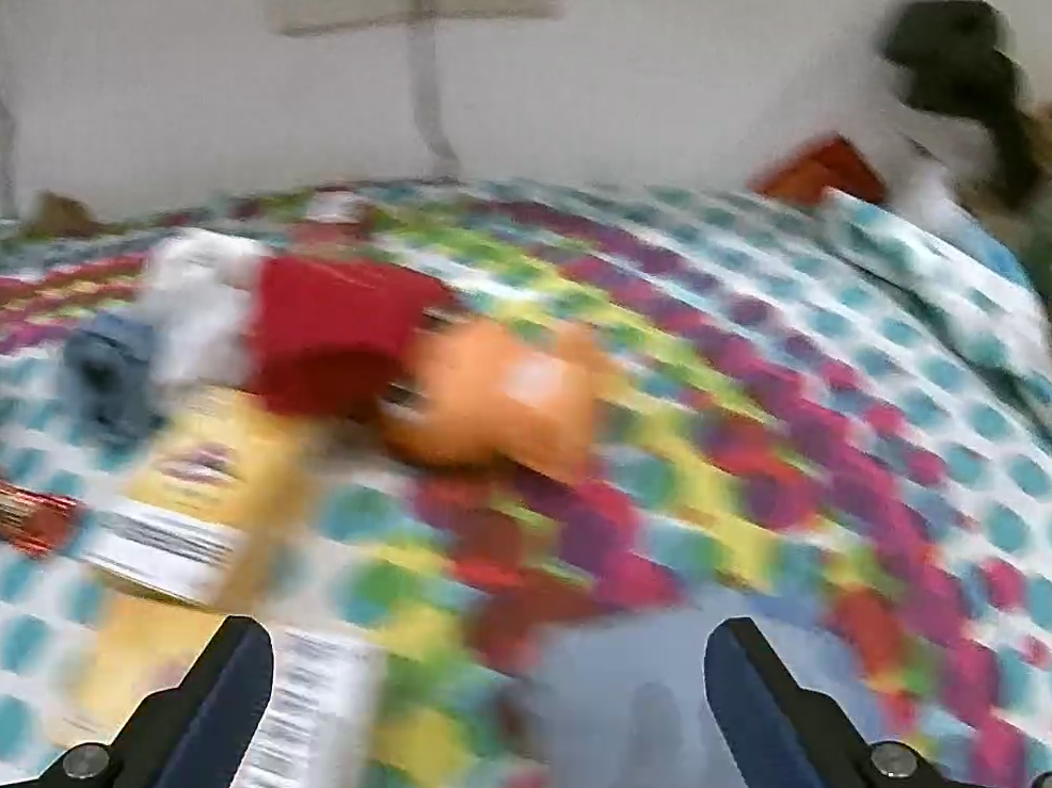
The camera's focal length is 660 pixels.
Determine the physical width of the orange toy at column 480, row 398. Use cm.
6.3 centimetres
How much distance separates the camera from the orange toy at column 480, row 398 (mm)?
211 millimetres
